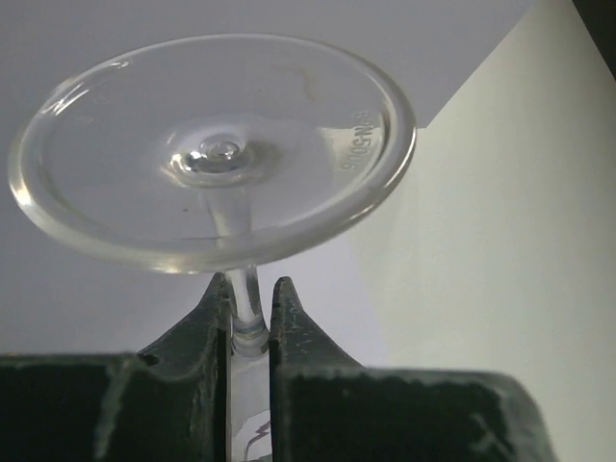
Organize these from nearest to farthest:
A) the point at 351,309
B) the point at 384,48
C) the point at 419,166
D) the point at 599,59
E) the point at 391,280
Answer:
the point at 384,48 → the point at 351,309 → the point at 391,280 → the point at 419,166 → the point at 599,59

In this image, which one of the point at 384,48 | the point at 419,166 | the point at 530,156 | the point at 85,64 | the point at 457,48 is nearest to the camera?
the point at 85,64

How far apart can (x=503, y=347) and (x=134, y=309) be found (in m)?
0.905

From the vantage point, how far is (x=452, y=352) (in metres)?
1.050

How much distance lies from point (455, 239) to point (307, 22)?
0.718m

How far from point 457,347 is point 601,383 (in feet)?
1.370

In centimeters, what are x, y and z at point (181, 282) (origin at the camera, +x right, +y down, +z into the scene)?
(-27.2, 11.0, 87.1)

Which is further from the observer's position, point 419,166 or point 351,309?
point 419,166

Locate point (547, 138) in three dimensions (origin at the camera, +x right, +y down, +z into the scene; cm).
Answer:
(74.4, -29.0, 135.1)

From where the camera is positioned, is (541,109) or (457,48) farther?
(541,109)

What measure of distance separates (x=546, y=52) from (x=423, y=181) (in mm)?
756

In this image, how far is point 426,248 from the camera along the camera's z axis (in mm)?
1119

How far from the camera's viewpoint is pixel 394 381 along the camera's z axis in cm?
3.4

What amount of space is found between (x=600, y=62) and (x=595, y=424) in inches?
48.19

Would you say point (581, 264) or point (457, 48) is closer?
point (457, 48)

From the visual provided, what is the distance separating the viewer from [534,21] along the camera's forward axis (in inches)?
59.85

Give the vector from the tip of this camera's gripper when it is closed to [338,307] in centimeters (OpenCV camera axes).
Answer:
(8.6, 15.8, 81.9)

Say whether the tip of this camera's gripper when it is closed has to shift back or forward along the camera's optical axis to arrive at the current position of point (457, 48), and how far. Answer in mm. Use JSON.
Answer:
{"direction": "forward", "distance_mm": 723}

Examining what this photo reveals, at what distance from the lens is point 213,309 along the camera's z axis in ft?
0.345

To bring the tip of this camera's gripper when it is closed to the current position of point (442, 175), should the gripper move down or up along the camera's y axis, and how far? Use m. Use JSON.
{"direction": "up", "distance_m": 0.174}

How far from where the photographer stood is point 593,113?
1.446m

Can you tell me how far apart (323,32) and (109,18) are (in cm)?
34.0

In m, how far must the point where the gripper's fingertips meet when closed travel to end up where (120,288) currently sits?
0.791

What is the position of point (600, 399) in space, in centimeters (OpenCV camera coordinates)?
(75.4, 43.8, 112.3)

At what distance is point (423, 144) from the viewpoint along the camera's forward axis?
3.991 feet

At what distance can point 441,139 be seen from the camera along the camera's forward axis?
124.0 centimetres

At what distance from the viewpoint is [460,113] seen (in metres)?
1.290
